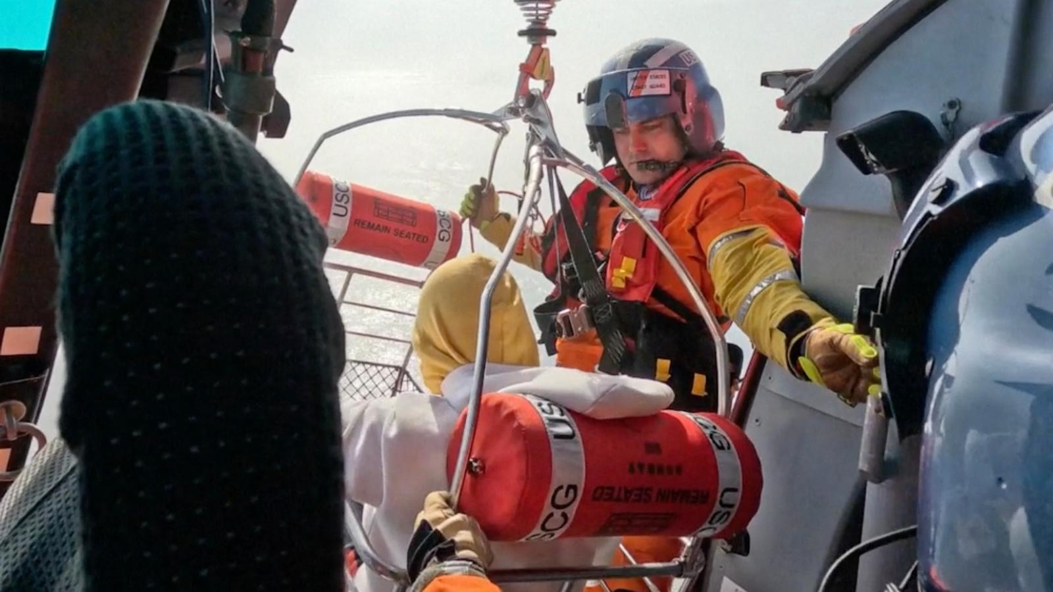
Q1. What's the z-distance of the dark blue helmet located at [653, 95] from the camera?
A1. Its depth is about 316 cm.

Q2. Measure longest side of the dark blue helmet located at [653, 95].
A2. 30 cm.

Q3. How wide is the tan leather glove located at [447, 541] where the fingers would close on it?
A3. I'd put it at 12 cm.

Q4. What is the depth value of the tan leather glove located at [447, 541]?
A4. Roughly 205 cm.

